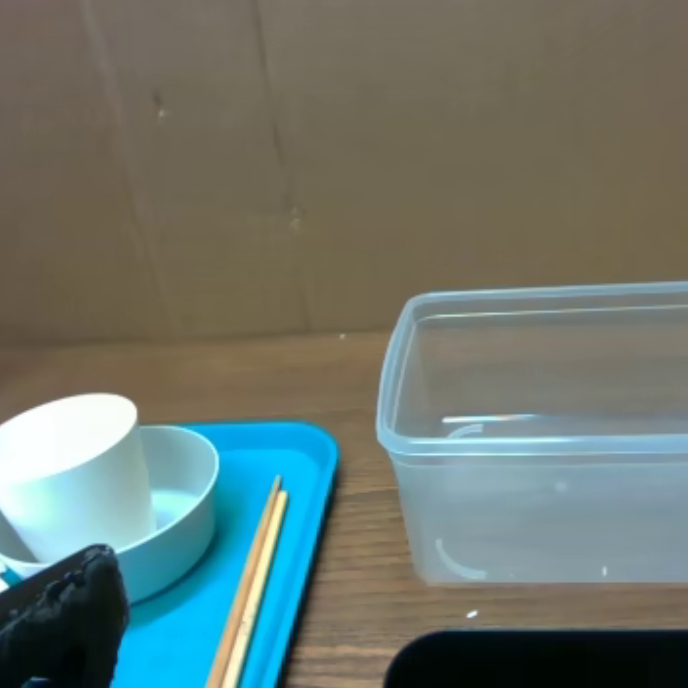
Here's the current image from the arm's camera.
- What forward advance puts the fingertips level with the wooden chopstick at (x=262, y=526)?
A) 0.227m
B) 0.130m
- A) 0.227m
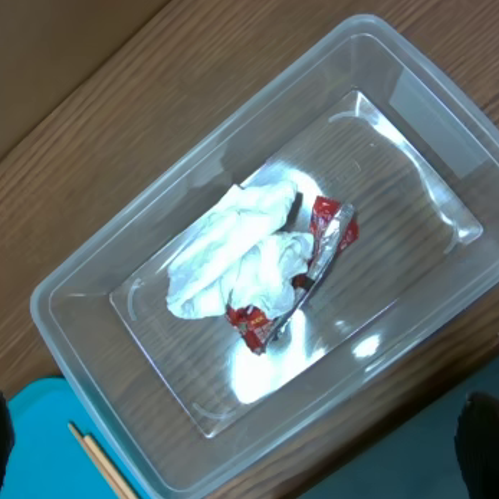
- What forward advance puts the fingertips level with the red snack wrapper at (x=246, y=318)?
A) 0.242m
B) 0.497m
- A) 0.242m
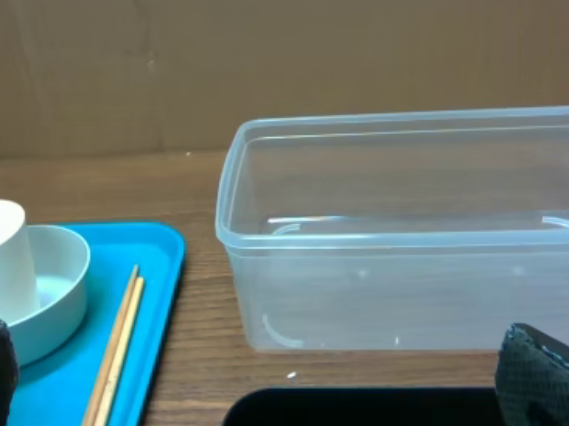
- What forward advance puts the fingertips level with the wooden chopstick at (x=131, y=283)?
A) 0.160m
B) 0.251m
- B) 0.251m
